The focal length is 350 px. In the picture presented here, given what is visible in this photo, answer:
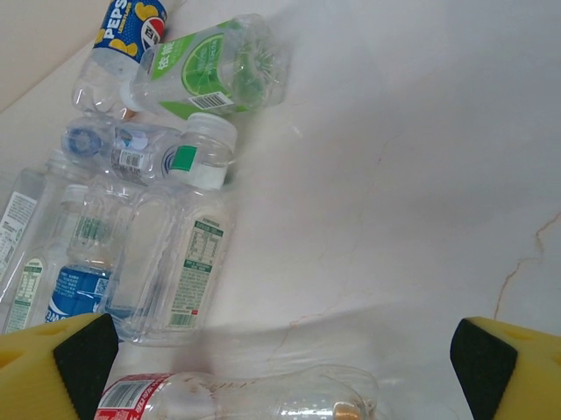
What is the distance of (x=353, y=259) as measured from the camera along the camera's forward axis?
0.21 metres

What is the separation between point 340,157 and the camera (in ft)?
0.76

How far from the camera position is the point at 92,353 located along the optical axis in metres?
0.09

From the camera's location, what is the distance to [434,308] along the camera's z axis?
0.18 metres

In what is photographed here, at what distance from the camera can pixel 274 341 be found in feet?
0.71

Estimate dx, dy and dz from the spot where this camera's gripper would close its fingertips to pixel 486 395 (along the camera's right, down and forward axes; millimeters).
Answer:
(47, 9, -15)

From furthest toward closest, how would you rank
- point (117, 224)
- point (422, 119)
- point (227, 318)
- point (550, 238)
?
point (117, 224) > point (227, 318) > point (422, 119) > point (550, 238)

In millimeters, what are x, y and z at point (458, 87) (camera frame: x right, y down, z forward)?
(108, -74, 205)

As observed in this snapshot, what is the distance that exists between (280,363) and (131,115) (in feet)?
0.96

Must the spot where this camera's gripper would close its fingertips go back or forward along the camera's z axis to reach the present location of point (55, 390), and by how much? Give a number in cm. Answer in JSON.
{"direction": "back", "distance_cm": 2.0}

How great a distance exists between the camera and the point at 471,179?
0.19 m

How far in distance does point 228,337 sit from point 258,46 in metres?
0.21

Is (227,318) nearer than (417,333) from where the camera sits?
No

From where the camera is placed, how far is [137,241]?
9.15 inches

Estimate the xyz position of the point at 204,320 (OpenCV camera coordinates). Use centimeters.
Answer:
(-5.4, 8.1, 25.1)

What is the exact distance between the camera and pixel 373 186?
21.4 centimetres

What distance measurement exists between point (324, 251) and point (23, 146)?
1.733 ft

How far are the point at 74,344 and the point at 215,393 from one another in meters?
0.17

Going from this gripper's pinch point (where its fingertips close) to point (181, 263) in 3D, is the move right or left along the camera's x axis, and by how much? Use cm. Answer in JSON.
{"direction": "left", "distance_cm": 6.4}

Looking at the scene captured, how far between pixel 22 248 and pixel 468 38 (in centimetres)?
40.1

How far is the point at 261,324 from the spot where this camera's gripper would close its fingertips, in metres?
0.14

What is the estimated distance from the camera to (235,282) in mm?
247

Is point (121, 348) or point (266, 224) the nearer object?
point (266, 224)

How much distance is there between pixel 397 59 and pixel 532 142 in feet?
0.33

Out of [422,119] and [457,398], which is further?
[422,119]

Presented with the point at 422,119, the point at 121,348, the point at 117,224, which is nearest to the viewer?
the point at 422,119

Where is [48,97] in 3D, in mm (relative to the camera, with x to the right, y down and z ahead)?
(-352, -173, 522)
